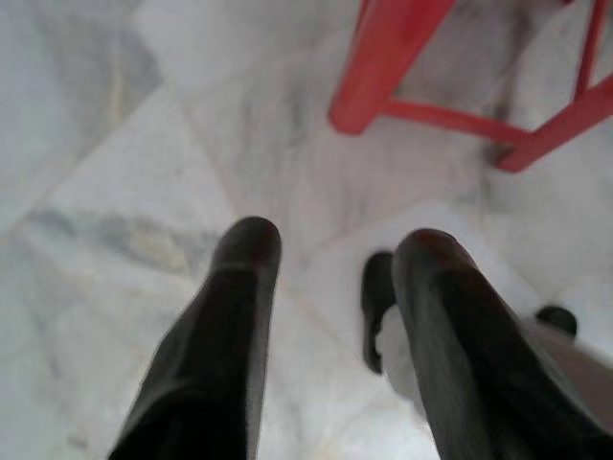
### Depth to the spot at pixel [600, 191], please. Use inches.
25

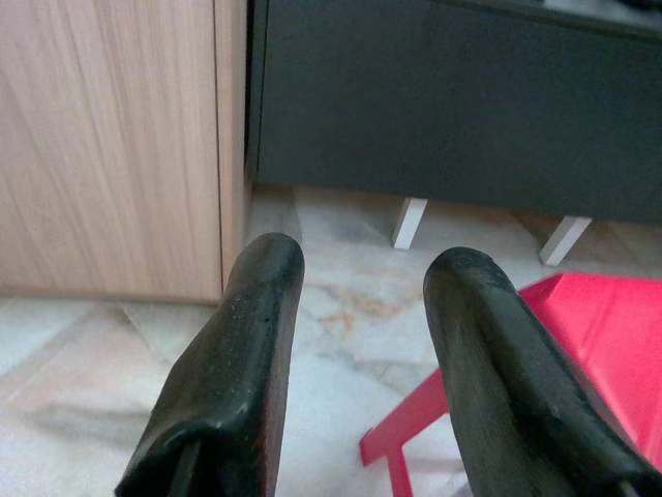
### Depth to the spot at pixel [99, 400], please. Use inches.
25

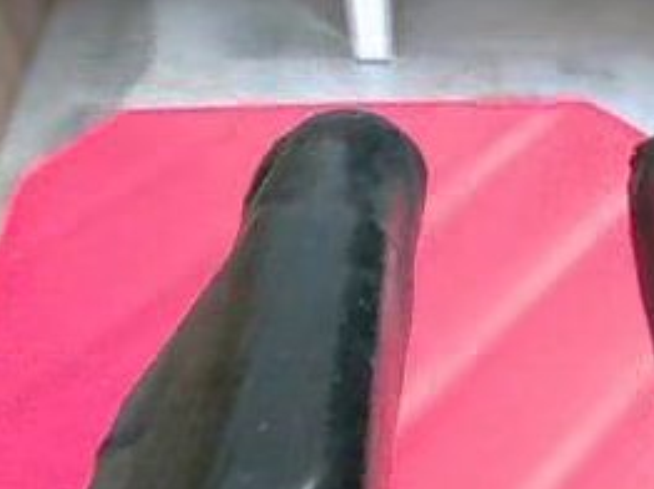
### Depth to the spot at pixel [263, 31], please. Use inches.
43

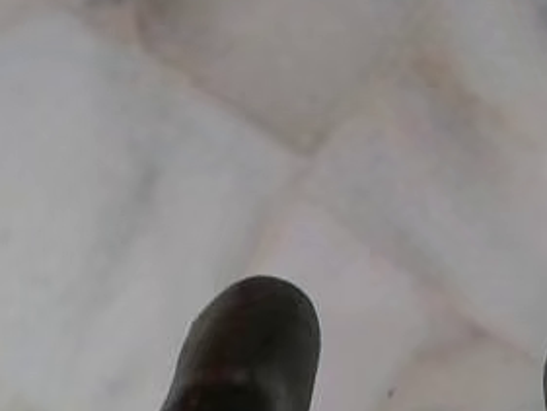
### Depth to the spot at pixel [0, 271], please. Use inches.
26

